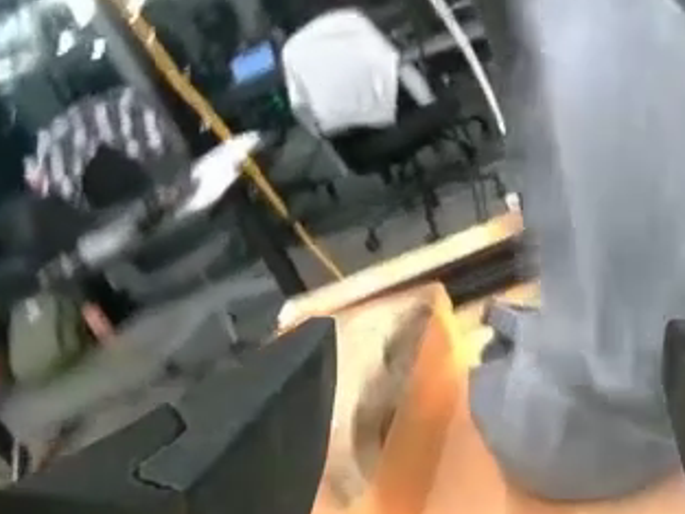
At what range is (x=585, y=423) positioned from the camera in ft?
1.292

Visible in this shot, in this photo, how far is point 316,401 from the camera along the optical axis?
9.1cm

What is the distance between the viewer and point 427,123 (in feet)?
11.230

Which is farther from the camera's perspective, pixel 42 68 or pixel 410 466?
pixel 42 68

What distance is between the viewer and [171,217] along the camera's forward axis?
251.9cm

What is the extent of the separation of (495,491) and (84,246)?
2281 mm

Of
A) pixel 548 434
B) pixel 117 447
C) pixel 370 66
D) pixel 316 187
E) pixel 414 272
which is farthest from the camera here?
pixel 316 187

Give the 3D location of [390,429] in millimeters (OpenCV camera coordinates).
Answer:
(34, 118, 492)

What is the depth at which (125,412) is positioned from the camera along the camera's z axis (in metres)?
3.204

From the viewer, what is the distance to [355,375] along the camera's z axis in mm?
495

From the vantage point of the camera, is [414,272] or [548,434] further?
[414,272]

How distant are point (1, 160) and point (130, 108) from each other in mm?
826

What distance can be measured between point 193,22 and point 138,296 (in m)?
1.448

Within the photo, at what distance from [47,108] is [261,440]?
4.283 metres

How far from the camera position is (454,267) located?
0.775m

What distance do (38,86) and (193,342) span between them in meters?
1.648

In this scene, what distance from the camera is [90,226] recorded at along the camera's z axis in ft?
8.883

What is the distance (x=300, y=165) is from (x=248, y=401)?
3.798 m

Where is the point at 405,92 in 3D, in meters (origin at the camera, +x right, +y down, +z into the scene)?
(0.314, -0.799, 3.410)

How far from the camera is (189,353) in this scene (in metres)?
3.386

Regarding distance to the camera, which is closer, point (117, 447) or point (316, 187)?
point (117, 447)

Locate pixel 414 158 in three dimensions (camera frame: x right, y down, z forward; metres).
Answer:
(0.386, -0.518, 3.692)

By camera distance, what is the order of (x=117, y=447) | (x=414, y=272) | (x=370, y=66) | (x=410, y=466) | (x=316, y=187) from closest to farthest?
(x=117, y=447) → (x=410, y=466) → (x=414, y=272) → (x=370, y=66) → (x=316, y=187)
